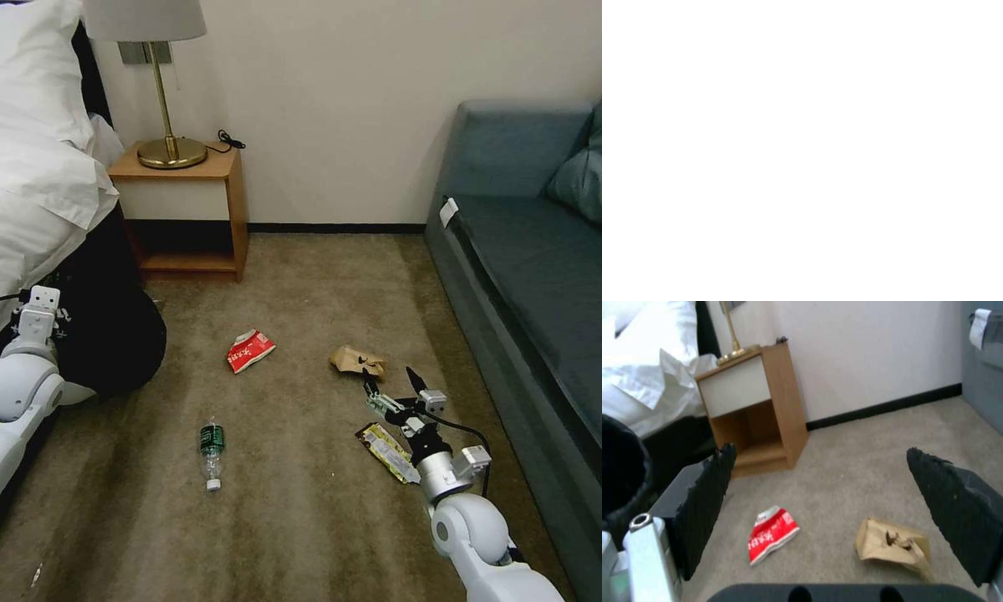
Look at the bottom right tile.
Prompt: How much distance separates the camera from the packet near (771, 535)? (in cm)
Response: 63.8 cm

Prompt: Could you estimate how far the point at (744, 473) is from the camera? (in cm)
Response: 110.4 cm

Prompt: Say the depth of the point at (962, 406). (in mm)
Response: 928 mm

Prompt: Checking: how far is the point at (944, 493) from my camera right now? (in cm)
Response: 9.1 cm

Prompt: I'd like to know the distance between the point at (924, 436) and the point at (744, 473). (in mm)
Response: 881 mm

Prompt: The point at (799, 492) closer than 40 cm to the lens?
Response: no

